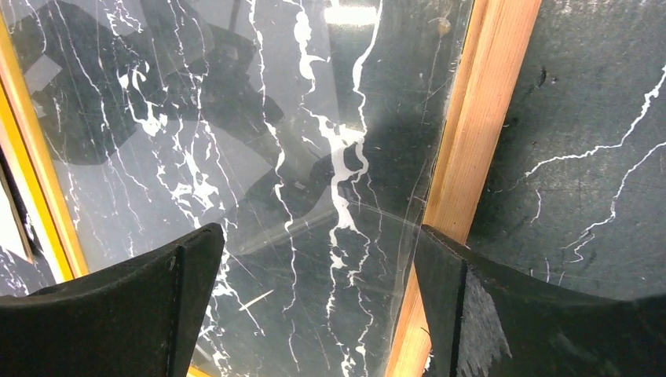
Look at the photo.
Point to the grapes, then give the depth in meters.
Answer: no grapes in this image
